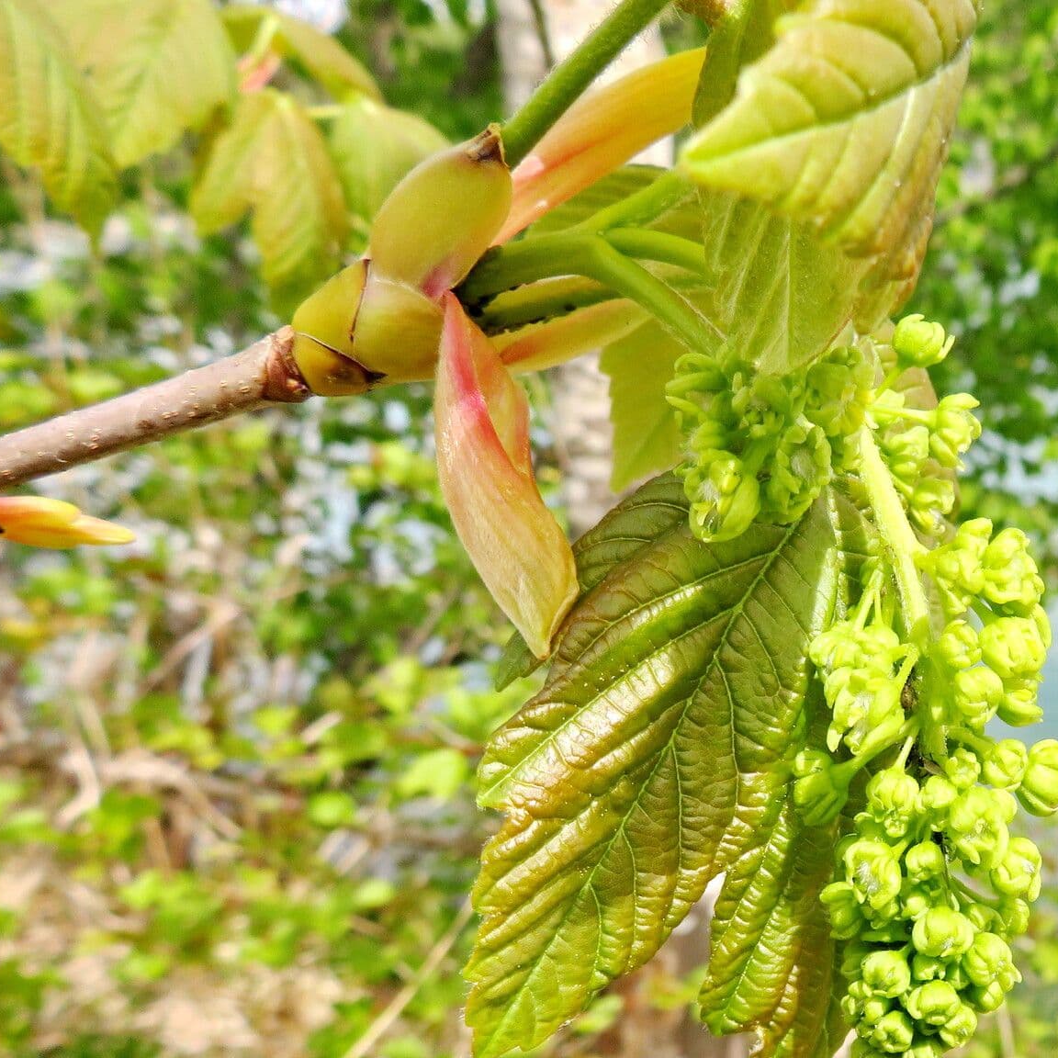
the pink-tinged bud scale near (500, 485) distance to camera (millimetres) = 125
camera range to the green stem near (895, 538) (millimetres) = 120
the pink and yellow bud tip near (37, 523) depth (millimetres) = 134
the point at (605, 665) to the green flower bud near (720, 496) straight line (millimetres) = 21
viewer distance to the cluster of green flowers near (931, 773) (millimetres) = 121
